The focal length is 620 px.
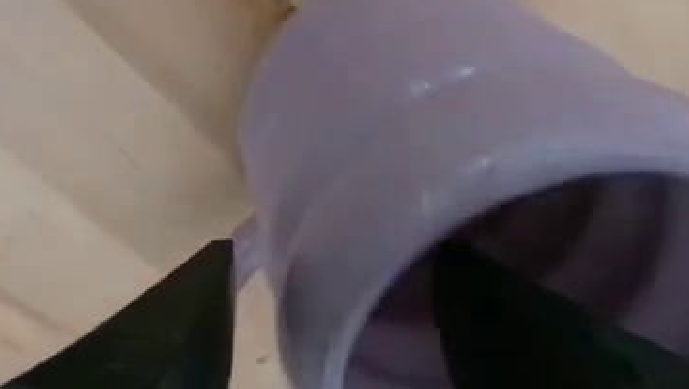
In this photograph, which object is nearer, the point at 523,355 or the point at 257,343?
the point at 523,355

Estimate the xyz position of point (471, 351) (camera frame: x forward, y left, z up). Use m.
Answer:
(0.092, -0.018, -0.022)

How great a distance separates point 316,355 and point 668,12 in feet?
0.521

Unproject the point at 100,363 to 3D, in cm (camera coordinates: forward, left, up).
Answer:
(6.2, 2.5, -1.7)

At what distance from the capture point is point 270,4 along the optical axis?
0.162m

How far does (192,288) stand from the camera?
0.082 metres

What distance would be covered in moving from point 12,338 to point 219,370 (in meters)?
0.148

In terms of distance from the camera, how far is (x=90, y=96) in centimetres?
16.4

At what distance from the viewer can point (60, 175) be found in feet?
0.571

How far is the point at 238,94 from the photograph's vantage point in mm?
173

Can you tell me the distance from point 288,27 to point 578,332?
0.110m

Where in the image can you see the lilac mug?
(517, 207)

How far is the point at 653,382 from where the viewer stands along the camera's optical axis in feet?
0.209

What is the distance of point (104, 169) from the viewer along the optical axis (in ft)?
0.577

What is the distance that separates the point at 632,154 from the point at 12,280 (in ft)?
0.590

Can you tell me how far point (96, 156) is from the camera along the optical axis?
0.173 metres

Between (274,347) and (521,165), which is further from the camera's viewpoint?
(274,347)

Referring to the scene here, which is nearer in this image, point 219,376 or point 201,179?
point 219,376
